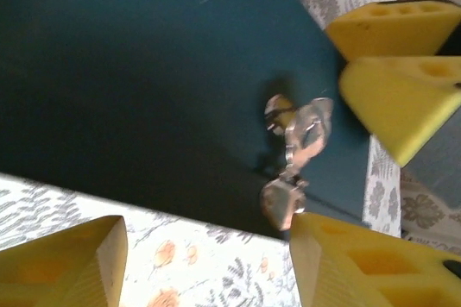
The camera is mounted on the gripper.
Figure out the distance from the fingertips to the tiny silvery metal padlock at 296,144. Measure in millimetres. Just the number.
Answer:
34
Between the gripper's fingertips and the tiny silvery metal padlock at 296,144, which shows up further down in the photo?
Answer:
the gripper's fingertips
